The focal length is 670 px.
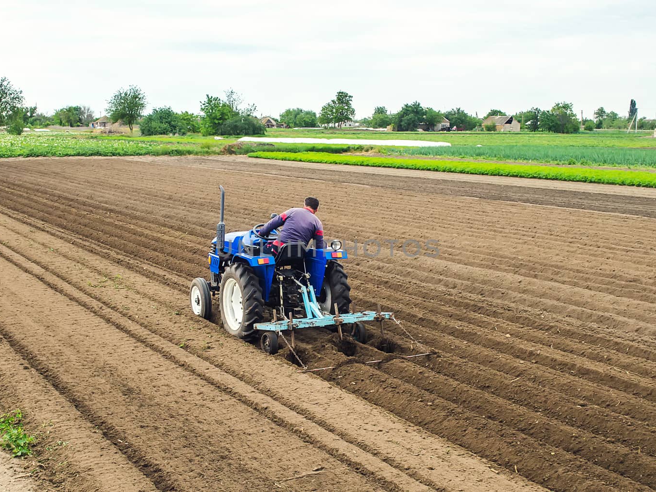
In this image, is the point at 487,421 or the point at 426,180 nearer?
the point at 487,421

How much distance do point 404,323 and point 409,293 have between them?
1526mm

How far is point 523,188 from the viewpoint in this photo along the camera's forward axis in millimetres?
23407

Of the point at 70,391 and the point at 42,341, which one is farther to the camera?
the point at 42,341

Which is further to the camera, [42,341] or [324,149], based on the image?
[324,149]

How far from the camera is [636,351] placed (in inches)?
284

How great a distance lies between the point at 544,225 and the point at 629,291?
568cm

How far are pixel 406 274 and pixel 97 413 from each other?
20.2 ft

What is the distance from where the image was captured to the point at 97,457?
483cm

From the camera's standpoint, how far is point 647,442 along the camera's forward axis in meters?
5.17

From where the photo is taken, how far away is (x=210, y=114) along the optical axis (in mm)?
76967

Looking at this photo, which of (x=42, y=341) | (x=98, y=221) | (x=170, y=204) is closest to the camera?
(x=42, y=341)

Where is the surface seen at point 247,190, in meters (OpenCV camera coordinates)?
(-2.70, -1.87, 22.70)

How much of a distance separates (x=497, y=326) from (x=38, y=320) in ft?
18.0

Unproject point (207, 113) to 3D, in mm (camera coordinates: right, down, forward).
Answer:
(-14084, -15497, 78653)

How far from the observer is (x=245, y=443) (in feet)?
16.6

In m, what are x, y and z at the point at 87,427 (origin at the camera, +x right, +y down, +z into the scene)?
(-1.89, 1.42, 5.29)

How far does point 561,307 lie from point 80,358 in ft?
19.3

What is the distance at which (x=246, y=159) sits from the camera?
134 feet

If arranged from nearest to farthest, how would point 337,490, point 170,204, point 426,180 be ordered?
point 337,490
point 170,204
point 426,180

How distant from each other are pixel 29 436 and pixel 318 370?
2639mm

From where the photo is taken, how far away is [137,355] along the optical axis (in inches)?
273

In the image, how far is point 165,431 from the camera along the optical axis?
524 centimetres
